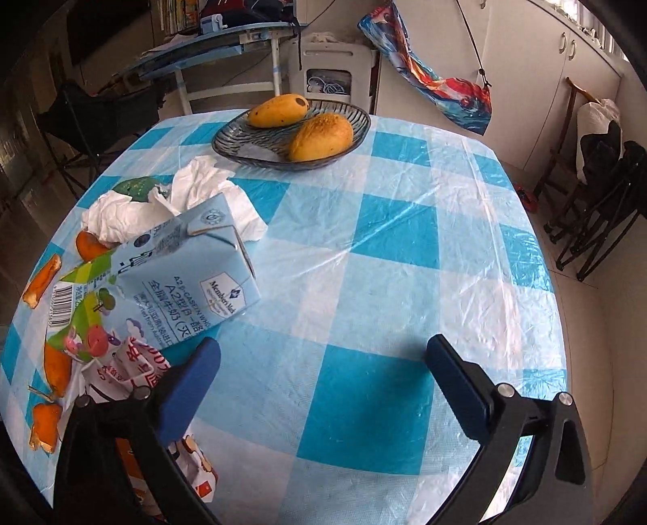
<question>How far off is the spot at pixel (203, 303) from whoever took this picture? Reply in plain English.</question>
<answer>It's 3.9 in away.</answer>
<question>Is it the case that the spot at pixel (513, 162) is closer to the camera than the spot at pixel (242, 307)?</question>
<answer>no</answer>
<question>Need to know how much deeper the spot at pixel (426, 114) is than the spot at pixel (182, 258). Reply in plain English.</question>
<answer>It's 29.5 in farther away.</answer>
